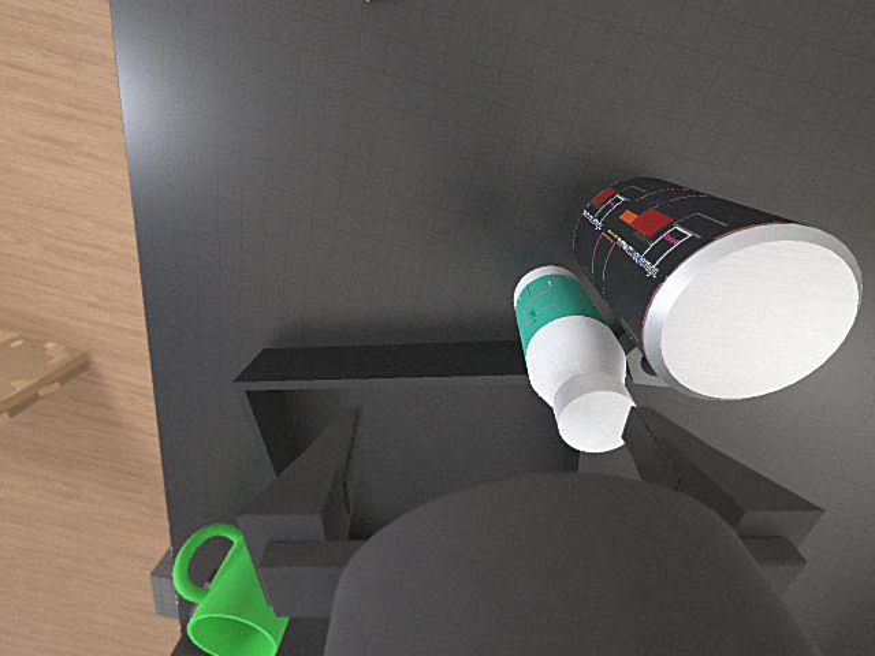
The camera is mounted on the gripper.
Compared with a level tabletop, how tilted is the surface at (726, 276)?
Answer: 0 deg.
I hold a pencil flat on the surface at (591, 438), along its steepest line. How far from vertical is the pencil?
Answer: 90 deg.
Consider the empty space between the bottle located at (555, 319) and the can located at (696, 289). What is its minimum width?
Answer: 0.5 centimeters.
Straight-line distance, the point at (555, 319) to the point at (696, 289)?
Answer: 6.8 centimeters.
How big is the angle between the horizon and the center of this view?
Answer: 62 deg.
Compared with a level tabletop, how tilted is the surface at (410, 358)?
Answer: 90 deg.
